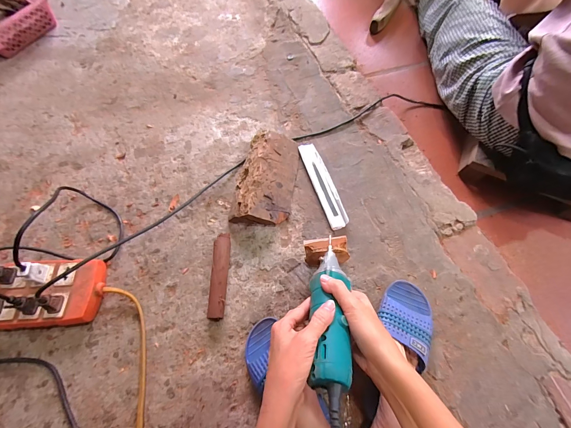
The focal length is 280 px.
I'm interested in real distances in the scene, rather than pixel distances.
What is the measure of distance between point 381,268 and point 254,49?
27.33 inches

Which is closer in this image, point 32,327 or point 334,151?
point 32,327

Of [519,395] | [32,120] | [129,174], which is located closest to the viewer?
[519,395]

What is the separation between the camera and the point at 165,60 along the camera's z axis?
0.797 metres

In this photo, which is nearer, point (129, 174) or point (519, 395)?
point (519, 395)

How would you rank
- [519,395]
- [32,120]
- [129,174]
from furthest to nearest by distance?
[32,120] → [129,174] → [519,395]

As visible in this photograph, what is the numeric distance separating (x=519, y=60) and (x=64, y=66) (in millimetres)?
1122

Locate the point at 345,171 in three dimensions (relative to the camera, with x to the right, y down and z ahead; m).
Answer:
(0.133, -0.094, 0.616)

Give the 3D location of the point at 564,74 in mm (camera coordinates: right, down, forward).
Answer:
(453, -227, 455)

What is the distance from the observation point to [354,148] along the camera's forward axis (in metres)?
0.637

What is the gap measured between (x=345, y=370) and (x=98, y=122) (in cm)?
78.8

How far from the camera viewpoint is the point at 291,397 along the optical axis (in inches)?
11.38

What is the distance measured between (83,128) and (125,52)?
0.920 ft

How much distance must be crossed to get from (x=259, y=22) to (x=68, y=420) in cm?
101.3

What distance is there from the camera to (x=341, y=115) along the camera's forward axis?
0.672 m

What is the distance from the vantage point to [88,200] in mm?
593

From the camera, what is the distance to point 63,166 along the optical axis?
63.5 cm

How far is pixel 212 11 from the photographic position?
2.955ft

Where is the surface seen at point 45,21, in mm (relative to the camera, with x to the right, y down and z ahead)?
(-711, -571, 829)

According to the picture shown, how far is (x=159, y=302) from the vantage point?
0.502 meters

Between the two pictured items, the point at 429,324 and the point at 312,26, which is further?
the point at 312,26

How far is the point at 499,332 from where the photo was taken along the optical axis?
0.472 meters

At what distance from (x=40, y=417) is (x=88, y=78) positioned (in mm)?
788
